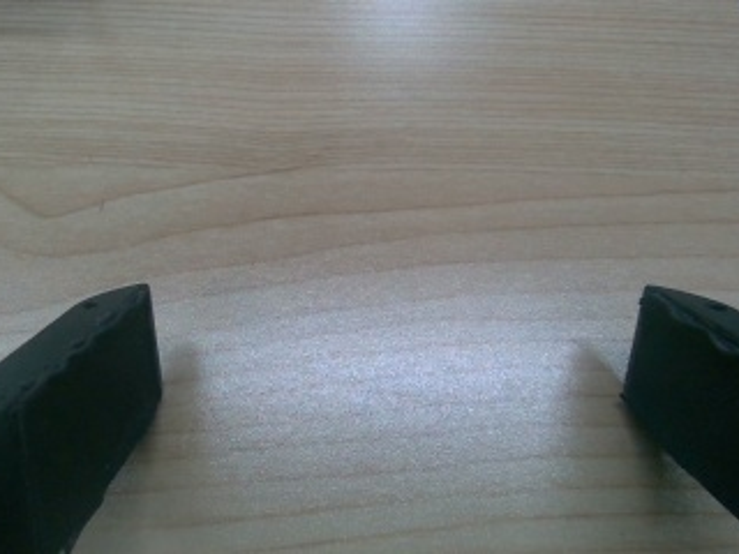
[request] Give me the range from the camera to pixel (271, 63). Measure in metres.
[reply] Pixel (271, 63) sits about 0.151 metres away.
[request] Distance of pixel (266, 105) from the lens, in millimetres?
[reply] I'd estimate 143 millimetres.
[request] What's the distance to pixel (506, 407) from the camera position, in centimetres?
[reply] Estimated at 10.7 centimetres.
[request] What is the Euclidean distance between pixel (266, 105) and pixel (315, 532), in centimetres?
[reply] ~11.1 centimetres
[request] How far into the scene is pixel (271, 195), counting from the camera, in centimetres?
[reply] Approximately 12.9 centimetres.
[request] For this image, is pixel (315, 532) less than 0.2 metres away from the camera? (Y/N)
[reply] Y
